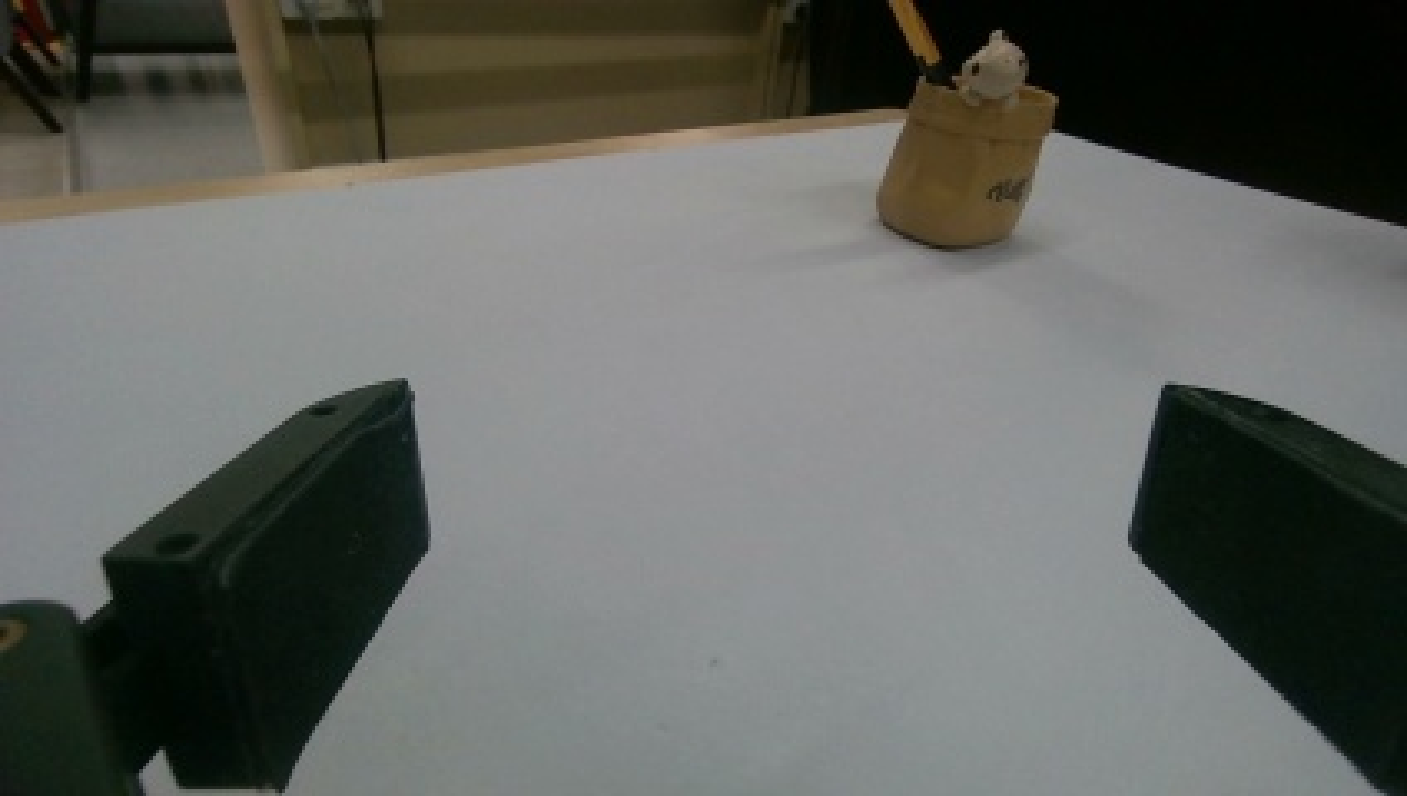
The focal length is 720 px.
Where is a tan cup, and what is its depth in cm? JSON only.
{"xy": [960, 174], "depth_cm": 37.0}
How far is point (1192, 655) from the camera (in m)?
0.180
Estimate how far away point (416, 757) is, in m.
0.142
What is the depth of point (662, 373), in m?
0.266
